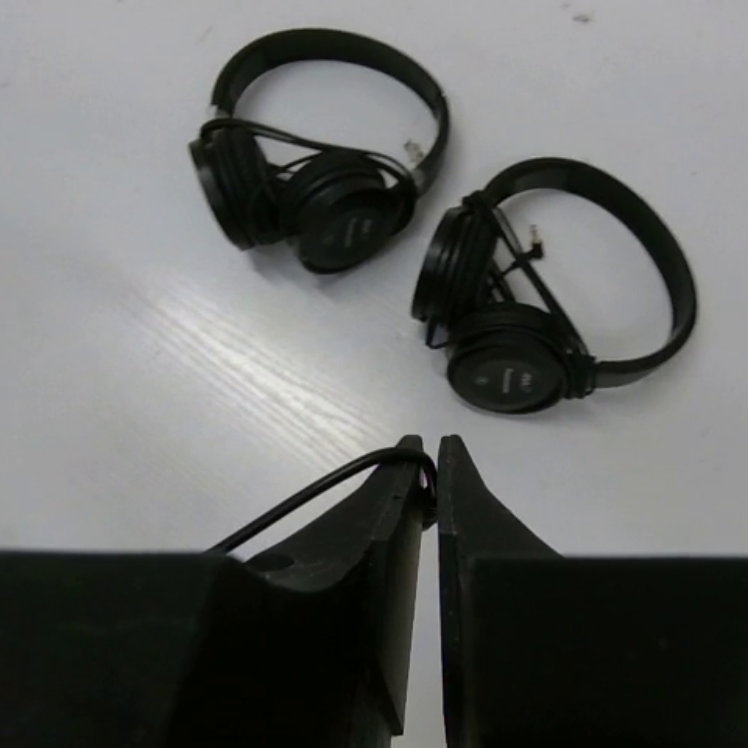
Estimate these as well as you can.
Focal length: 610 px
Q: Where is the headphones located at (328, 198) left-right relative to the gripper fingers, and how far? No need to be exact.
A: It's 6 cm to the left.
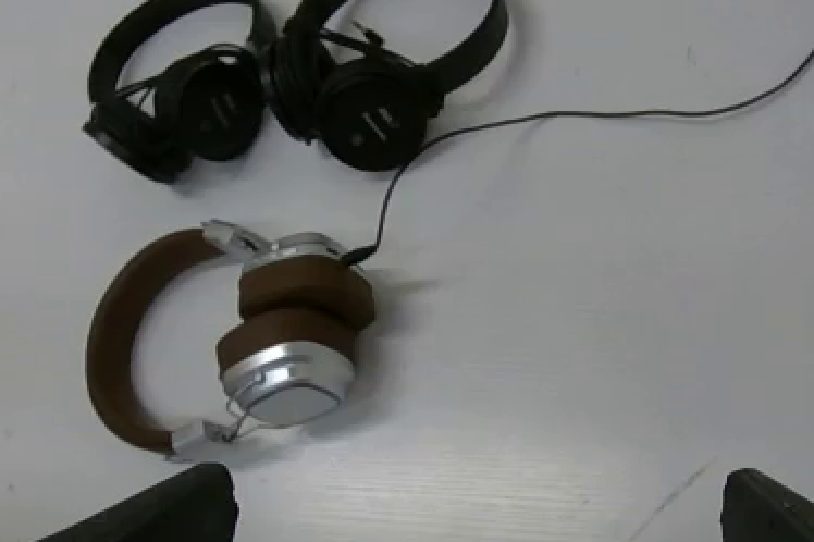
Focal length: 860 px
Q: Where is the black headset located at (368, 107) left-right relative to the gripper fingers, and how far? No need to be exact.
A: It's 8 cm to the left.
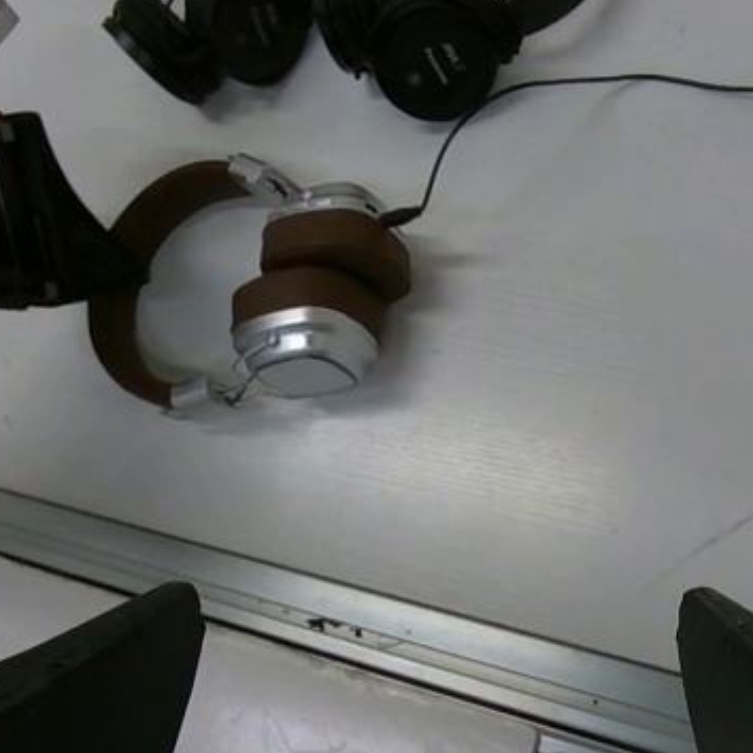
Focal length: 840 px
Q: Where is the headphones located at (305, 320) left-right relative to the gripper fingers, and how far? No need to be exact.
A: It's 8 cm to the left.
